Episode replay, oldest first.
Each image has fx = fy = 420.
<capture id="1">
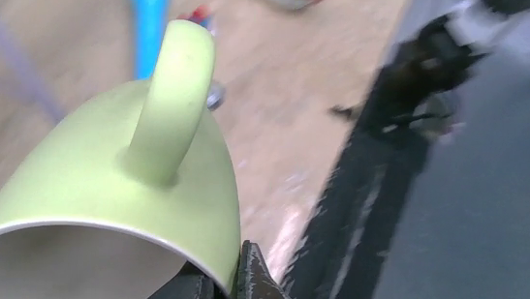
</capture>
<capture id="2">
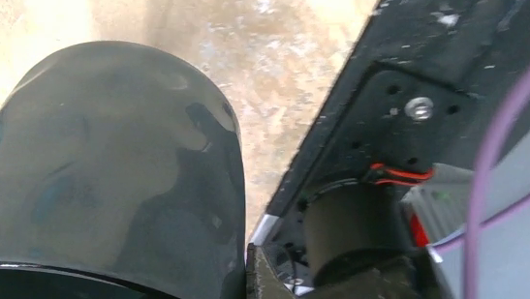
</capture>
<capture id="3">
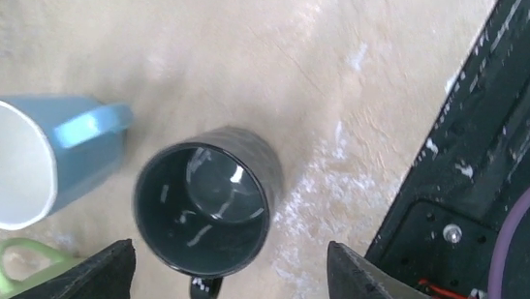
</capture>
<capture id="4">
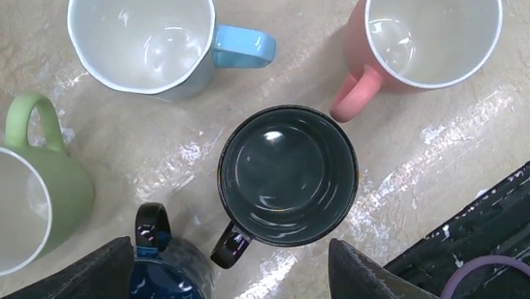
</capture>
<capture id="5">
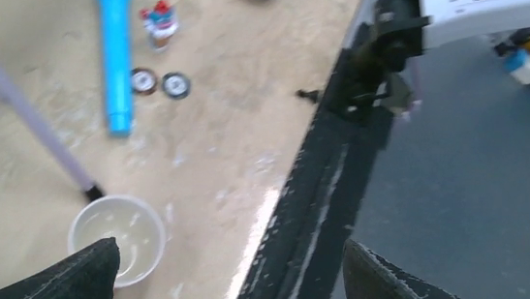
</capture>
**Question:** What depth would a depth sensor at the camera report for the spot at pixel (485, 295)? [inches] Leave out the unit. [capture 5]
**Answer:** 24.2

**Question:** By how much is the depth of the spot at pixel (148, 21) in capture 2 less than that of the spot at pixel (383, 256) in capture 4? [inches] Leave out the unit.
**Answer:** 6.0

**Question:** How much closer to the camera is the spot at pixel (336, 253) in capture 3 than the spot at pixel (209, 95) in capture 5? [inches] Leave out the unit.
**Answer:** 17.3

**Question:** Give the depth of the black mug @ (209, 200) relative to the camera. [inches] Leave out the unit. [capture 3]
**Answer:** 13.4

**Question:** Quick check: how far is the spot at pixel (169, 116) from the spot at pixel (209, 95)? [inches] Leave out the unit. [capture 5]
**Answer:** 2.6

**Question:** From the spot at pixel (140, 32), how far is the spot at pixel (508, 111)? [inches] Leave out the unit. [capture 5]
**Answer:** 26.6

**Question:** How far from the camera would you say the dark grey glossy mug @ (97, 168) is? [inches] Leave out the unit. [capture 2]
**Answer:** 3.5

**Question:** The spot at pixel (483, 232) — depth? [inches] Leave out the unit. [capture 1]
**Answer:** 23.8

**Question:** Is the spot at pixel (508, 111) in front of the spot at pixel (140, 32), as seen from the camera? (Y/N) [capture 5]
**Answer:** N

